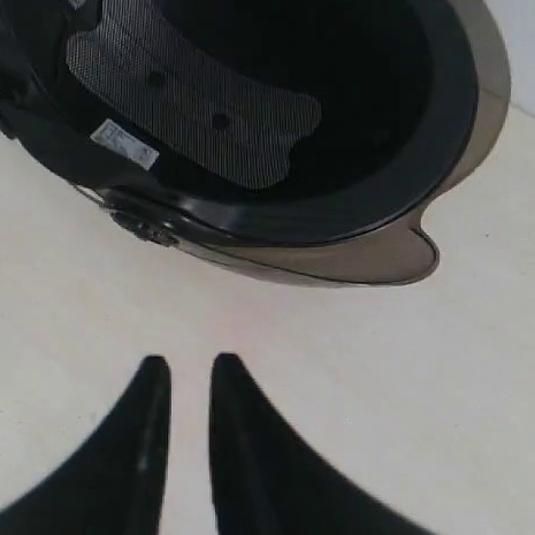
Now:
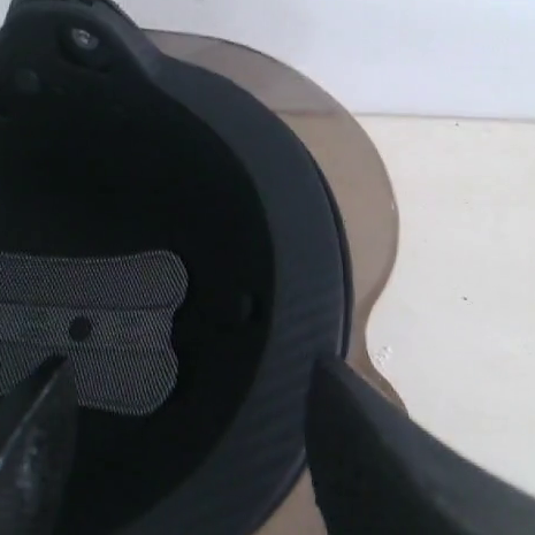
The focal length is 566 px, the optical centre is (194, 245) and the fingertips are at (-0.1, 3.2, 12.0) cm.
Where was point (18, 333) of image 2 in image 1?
[176, 101]
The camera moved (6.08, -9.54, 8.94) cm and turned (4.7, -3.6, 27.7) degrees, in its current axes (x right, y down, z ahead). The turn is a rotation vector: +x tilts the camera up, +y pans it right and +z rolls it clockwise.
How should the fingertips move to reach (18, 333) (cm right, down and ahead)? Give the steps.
In image 1: (176, 101)
Lens distortion: small
Corrected for the turn = (176, 101) rotated by (-4.7, 3.6, -27.7) degrees = (157, 164)
Disparity in y = 164 - 333 = -169 px
Pixels from centre = 164 - 245 = -81 px
Depth = (focal length * move down - pixels from centre * move ahead) / disparity = (566 * (-9.54) - (-81) * 8.94) / (-169) = (-5399.64 - (-724.14)) / (-169) = -4675.5 / (-169) = 27.7 cm
Right of the camera = (x - centre x) * depth / focal length = (18 - 194) * 27.7 / 566 = -8.6 cm
Down from the camera = (y - centre y) * depth / focal length = (333 - 245) * 27.7 / 566 = 4.3 cm
From the fingertips = (right, down, depth) - fingertips = (-8.6, 4.3, 27.7) - (-0.1, 3.2, 12.0) = (-8.5, 1.1, 15.7) cm
Between the fingers? no
